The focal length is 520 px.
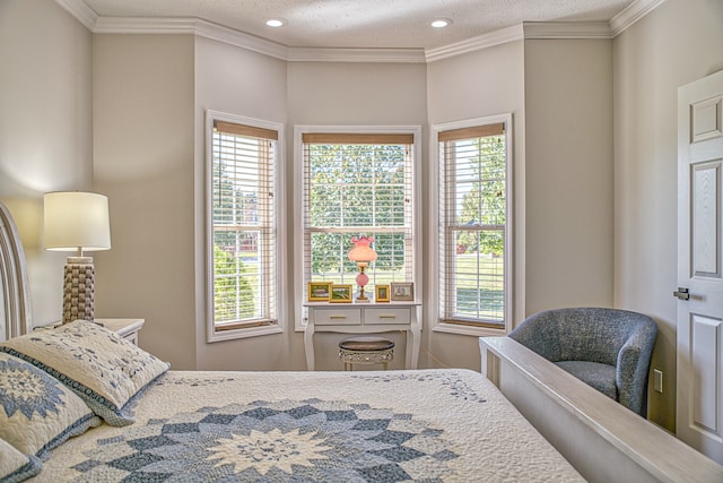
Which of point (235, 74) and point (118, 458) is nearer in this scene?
point (118, 458)

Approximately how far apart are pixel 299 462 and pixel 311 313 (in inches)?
98.9

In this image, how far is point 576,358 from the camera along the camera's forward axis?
331 cm

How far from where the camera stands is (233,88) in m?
3.81

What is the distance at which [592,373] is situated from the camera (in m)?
2.96

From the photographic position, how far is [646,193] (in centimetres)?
330

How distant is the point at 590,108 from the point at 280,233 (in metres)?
2.46

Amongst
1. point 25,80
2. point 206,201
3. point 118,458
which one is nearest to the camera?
point 118,458

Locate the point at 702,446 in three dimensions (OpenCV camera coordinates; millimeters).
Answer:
(1743, 1046, 2654)

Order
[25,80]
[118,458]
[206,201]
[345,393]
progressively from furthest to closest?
[206,201], [25,80], [345,393], [118,458]

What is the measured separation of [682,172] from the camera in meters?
2.83

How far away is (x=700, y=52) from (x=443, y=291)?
7.46ft

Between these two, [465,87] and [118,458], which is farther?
[465,87]

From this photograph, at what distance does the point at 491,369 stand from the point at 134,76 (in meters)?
3.01

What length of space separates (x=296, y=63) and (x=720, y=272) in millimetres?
3204

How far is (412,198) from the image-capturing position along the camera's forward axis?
165 inches

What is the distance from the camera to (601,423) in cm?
133

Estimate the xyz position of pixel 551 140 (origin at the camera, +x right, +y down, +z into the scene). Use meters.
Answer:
(1.36, -0.72, 3.70)

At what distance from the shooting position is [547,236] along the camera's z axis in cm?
369

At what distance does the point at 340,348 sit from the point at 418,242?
1069 millimetres

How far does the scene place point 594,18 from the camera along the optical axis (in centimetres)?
361

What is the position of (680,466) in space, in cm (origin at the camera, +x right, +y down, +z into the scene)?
(66, 46, 107)

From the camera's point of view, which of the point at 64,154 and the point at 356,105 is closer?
the point at 64,154
